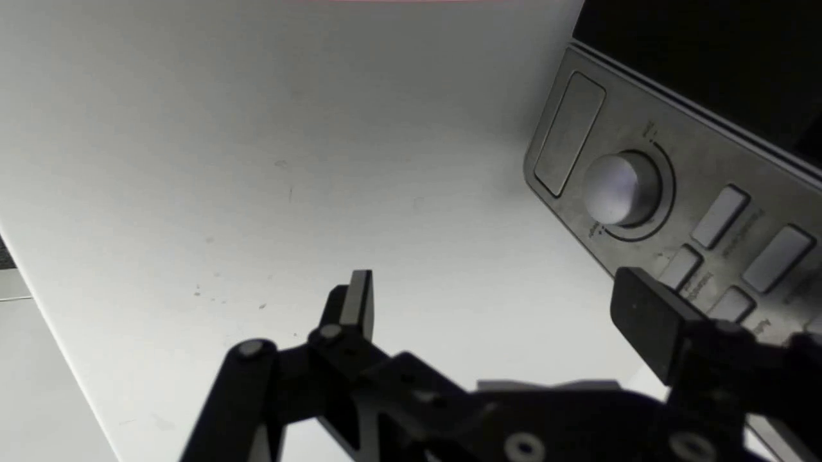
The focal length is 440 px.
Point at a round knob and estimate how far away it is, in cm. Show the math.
Position in the image: (620, 183)
Edge pixels: (621, 152), (621, 225)
Size in the image = 225 - 152 = 73 px
True size ≈ 3.0 cm
Depth = focal length · true size / size in the image = 440 · 3.0 / 73 = 18.1 cm
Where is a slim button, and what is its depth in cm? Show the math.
Position in the image: (732, 199)
Edge pixels: (700, 244), (738, 190)
Size in the image = √((738 - 700)² + (244 - 190)²) = 66 px
True size ≈ 2.2 cm
Depth = focal length · true size / size in the image = 440 · 2.2 / 66 = 14.7 cm
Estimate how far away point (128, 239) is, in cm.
23.0
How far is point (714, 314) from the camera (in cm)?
15.8
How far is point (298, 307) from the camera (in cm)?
29.9
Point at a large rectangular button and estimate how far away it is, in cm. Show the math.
Position in the image: (583, 97)
Edge pixels: (544, 185), (590, 80)
Size in the image = √((590 - 544)² + (185 - 80)²) = 115 px
True size ≈ 5.8 cm
Depth = focal length · true size / size in the image = 440 · 5.8 / 115 = 22.2 cm
